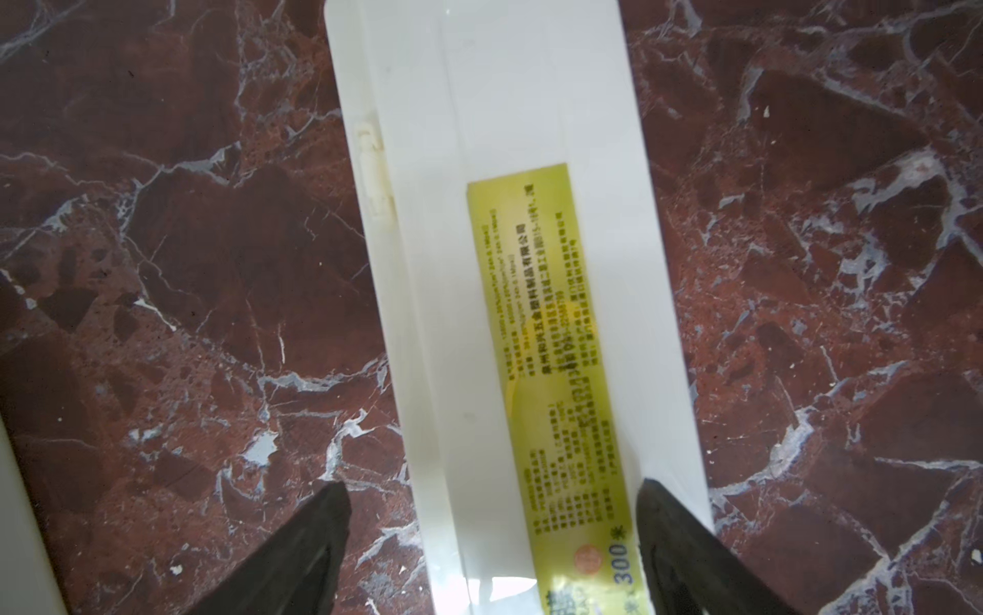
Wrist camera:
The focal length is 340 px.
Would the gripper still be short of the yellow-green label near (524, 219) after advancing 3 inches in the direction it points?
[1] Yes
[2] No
2
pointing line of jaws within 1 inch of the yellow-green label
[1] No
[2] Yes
1
